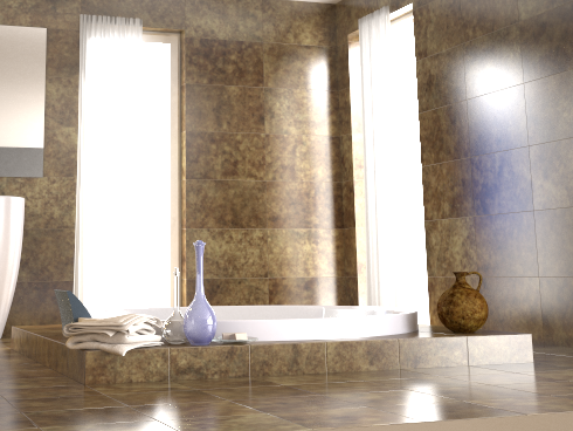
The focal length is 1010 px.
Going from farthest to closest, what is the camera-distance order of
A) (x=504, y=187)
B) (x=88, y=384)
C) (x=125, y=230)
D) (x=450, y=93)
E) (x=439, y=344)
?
1. (x=125, y=230)
2. (x=450, y=93)
3. (x=504, y=187)
4. (x=439, y=344)
5. (x=88, y=384)

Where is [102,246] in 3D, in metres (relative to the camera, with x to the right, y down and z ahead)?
(-1.29, 0.21, 7.14)

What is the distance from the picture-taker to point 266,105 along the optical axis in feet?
25.4

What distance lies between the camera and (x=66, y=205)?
7.11 meters

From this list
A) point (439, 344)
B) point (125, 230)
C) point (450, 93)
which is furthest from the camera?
point (125, 230)

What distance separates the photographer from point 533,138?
5.72m

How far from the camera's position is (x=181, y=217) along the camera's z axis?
24.7 ft

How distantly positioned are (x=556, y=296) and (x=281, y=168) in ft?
8.92

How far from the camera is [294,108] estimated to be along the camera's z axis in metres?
7.83

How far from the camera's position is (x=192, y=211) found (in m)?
7.47

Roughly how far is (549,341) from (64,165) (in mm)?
3438

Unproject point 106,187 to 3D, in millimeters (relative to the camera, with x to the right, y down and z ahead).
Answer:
(-1277, -196, 7186)

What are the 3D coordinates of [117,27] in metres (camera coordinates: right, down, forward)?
(-1.24, -1.37, 7.28)

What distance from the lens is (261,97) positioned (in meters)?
7.73

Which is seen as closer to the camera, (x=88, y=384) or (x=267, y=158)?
(x=88, y=384)

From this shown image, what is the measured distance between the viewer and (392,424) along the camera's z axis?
9.53 feet

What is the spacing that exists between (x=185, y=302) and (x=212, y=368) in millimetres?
3352

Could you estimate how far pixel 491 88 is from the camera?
6.07 metres

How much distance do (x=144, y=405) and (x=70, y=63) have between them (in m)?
4.35

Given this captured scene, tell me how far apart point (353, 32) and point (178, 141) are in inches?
62.7

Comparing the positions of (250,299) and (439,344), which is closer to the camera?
(439,344)

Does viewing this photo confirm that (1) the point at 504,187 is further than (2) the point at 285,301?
No

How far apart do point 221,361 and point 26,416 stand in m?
1.16
